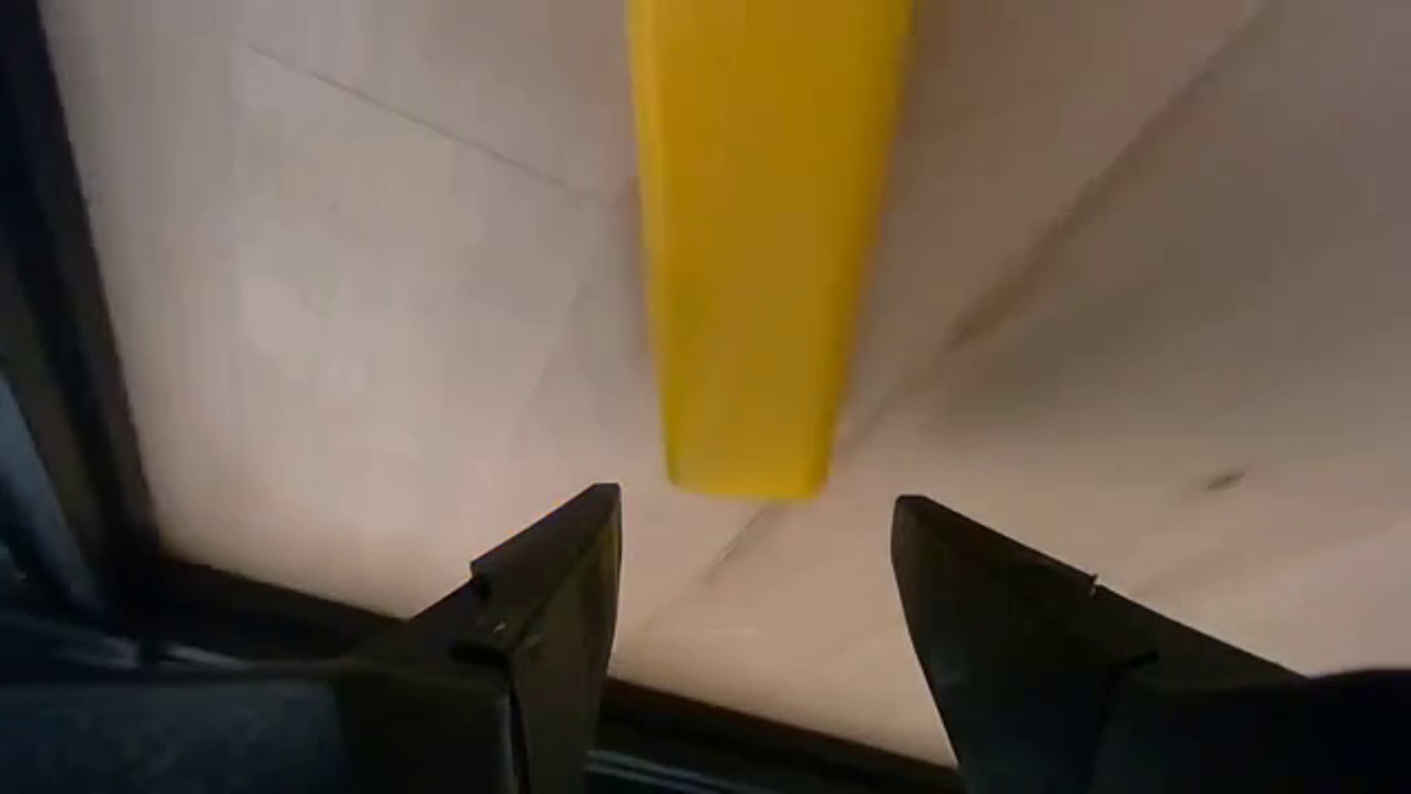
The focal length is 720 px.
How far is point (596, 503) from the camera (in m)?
0.099
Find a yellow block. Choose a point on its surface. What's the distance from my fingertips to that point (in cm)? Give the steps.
Where the fingertips would meet: pixel (777, 529), depth: about 11.0 cm
Yellow block: pixel (766, 76), depth: about 6.3 cm
Ahead = object depth - fingertip depth = 6.3 - 11.0 = -4.7 cm
Right of the fingertips: about -0.5 cm
Down from the fingertips: about -4.8 cm
Total distance = sqrt(ahead^2 + right^2 + down^2) = sqrt((-4.7)^2 + (-0.5)^2 + (-4.8)^2) = 6.7 cm
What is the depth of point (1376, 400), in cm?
10.1
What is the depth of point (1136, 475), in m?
0.118
